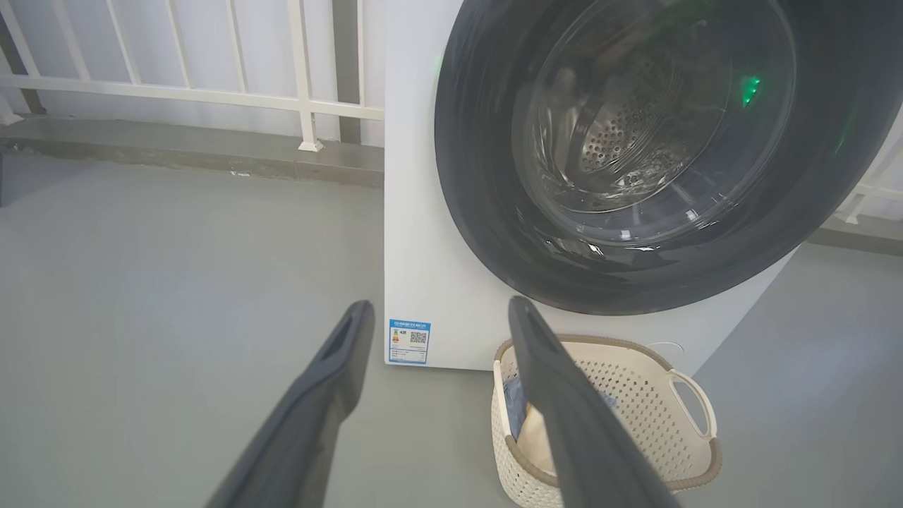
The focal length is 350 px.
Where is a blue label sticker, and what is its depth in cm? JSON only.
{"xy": [409, 332], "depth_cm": 54.1}
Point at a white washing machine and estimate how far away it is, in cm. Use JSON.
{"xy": [635, 138], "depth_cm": 43.6}
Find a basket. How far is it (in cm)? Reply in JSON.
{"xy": [628, 372], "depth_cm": 56.0}
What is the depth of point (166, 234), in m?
0.82
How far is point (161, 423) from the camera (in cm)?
47.6
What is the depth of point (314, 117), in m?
1.12
